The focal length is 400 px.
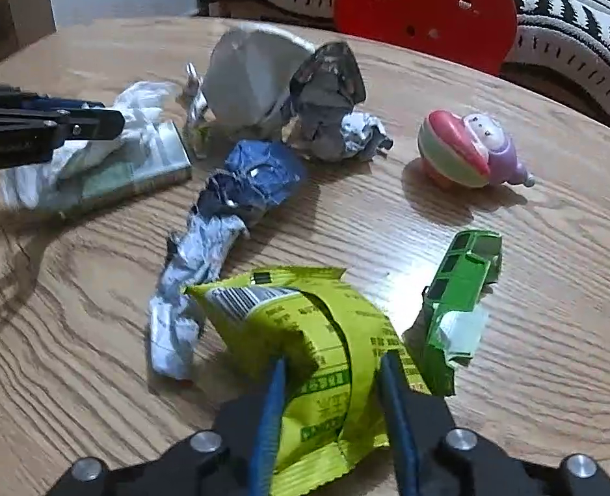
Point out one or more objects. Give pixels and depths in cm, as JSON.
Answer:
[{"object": "twisted blue-and-silver wrapper", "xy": [218, 233], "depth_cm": 18.4}, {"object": "green toy van", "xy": [459, 298], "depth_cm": 15.3}, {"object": "yellow-green snack wrapper", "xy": [316, 344], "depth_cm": 11.6}, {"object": "pink toy", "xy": [469, 148], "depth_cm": 21.3}, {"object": "white cup", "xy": [251, 80], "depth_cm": 22.2}]

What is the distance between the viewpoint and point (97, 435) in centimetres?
14.1

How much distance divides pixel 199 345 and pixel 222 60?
16.7cm

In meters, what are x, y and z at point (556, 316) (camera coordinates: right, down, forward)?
(0.136, 0.036, 0.183)

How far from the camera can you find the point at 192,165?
25.4cm

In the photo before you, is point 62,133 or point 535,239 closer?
point 62,133

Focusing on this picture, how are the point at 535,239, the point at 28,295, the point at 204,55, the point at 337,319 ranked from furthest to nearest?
the point at 204,55 > the point at 535,239 > the point at 28,295 > the point at 337,319

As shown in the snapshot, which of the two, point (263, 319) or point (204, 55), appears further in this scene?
point (204, 55)

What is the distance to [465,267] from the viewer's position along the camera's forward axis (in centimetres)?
16.4

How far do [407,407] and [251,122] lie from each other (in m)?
0.192

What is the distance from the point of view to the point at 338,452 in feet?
0.370

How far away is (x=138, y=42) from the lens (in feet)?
1.371

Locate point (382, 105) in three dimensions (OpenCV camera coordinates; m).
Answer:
(0.062, -0.117, 0.309)

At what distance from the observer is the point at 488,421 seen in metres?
0.149

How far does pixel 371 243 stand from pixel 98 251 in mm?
154

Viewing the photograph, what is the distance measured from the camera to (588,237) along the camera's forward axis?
222 mm

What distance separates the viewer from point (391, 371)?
107 mm

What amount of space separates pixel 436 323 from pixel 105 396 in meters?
0.146
